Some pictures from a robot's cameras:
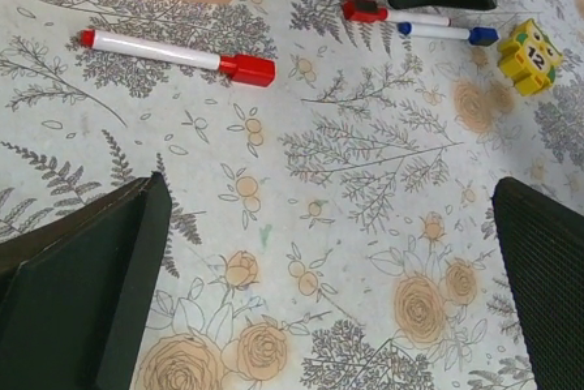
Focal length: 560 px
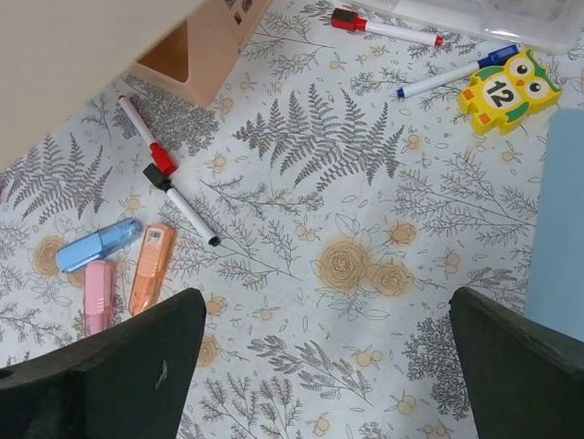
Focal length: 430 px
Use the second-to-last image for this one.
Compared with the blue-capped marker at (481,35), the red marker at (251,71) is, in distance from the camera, closer.
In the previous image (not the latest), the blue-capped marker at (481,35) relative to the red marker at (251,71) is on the right.
